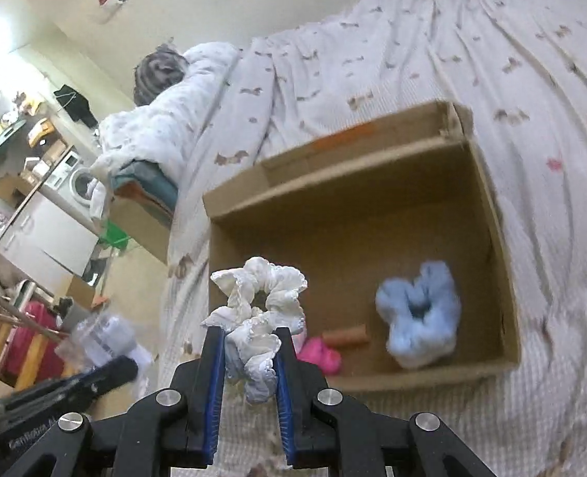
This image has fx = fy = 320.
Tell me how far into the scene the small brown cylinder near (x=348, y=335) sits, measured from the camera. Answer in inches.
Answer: 12.9 inches
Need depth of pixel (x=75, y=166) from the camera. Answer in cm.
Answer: 251.2 centimetres
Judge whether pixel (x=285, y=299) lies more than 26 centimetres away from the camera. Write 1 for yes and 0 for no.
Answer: 0
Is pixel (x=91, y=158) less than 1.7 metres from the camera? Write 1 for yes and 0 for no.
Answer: 0
